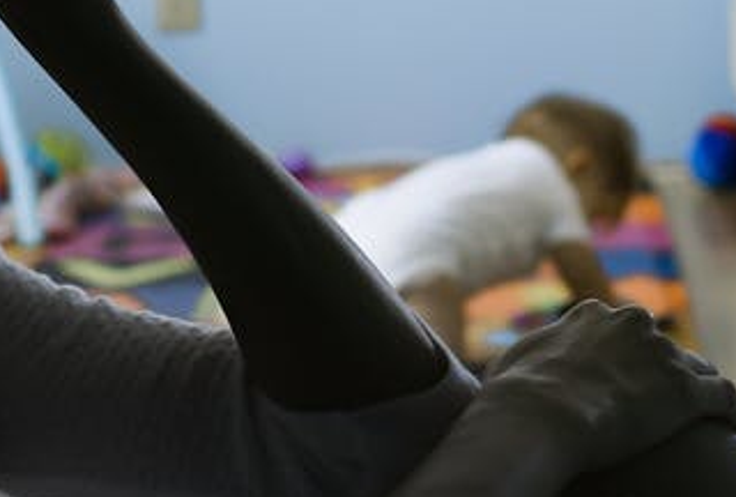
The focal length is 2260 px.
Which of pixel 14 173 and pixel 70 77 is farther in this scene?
pixel 14 173

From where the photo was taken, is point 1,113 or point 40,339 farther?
point 1,113

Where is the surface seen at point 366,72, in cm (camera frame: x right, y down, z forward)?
(0, -32, 411)

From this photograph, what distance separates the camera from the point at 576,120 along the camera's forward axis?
351 cm

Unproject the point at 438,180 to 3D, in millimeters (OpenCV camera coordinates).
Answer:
(90, -87, 2900)

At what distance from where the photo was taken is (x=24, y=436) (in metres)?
1.02

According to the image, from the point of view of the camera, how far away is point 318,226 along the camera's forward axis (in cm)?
96

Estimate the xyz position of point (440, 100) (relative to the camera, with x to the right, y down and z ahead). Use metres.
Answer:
(0.13, -0.27, 4.11)

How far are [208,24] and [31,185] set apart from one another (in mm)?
624

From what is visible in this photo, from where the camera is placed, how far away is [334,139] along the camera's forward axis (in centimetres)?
413

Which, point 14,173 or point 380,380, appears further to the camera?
point 14,173

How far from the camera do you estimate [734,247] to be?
11.6 ft

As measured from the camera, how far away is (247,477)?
3.31ft

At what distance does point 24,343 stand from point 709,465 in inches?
12.1

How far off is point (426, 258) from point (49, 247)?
99 centimetres

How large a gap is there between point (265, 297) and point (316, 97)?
3.18 m

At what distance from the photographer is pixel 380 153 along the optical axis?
13.6 ft

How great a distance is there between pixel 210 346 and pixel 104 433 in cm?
6

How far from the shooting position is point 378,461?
0.99m

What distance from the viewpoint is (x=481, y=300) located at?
3244 millimetres

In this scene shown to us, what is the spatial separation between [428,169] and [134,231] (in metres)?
0.74
